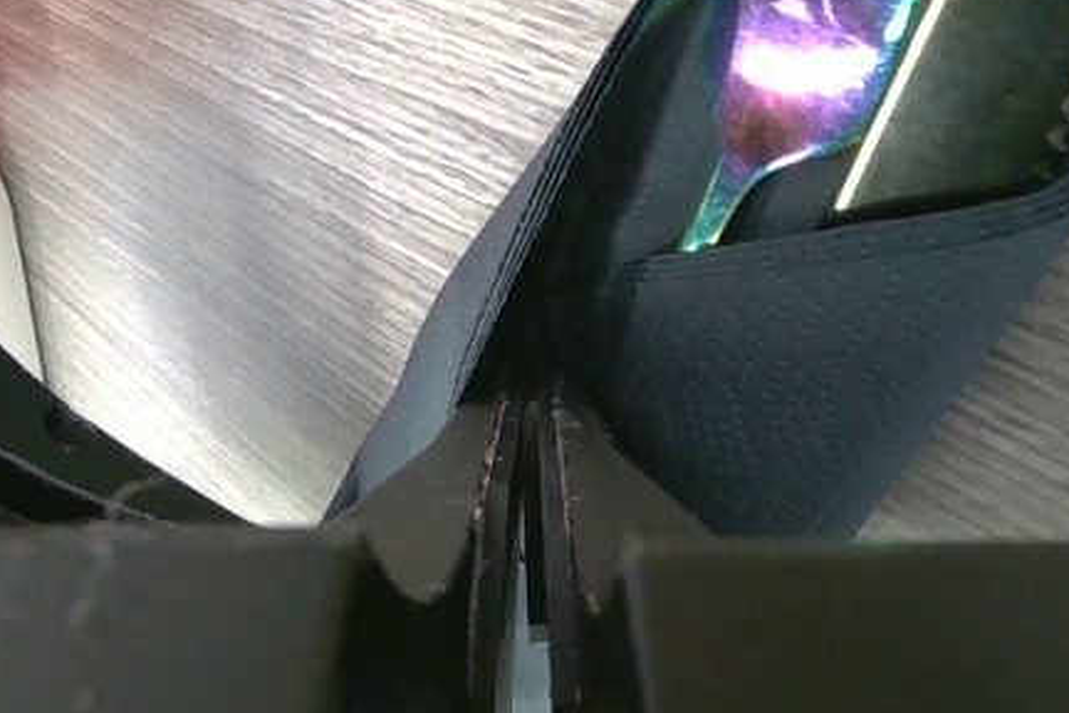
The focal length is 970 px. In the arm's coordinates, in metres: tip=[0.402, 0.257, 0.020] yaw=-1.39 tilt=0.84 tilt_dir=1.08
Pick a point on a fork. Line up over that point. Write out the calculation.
Fork: pixel (805, 33)
Where the gripper would land: (554, 384)
Error right in the picture ≈ 0.039 m
Error up in the picture ≈ 0.059 m
Picture right, in the arm's axes = (cos(yaw), sin(yaw)) = (cos(-1.39), sin(-1.39)) = (0.180, -0.984)
Picture up, in the arm's axes = (-sin(yaw), cos(yaw)) = (0.984, 0.180)
Move = error right × picture right + error up × picture up = 0.039 × (0.180, -0.984) + 0.059 × (0.984, 0.180) = (0.065, -0.028) m
New position = tip + move = (0.402, 0.257) + (0.065, -0.028) = (0.467, 0.229) m
Distance to move = √(0.065² + (-0.028)²) = 0.071 m
Lined up to begin with (within 0.02 m)? 0.071 ≥ 0.02, so no
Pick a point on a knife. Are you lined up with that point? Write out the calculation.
Knife: pixel (976, 122)
Where the gripper would land: (554, 384)
Error right in the picture ≈ 0.059 m
Error up in the picture ≈ 0.053 m
Picture right, in the arm's axes = (cos(yaw), sin(yaw)) = (cos(-1.39), sin(-1.39)) = (0.180, -0.984)
Picture up, in the arm's axes = (-sin(yaw), cos(yaw)) = (0.984, 0.180)
Move = error right × picture right + error up × picture up = 0.059 × (0.180, -0.984) + 0.053 × (0.984, 0.180) = (0.063, -0.049) m
New position = tip + move = (0.402, 0.257) + (0.063, -0.049) = (0.465, 0.208) m
Distance to move = √(0.063² + (-0.049)²) = 0.080 m
Lined up (within 0.02 m)? 0.080 ≥ 0.02, so no
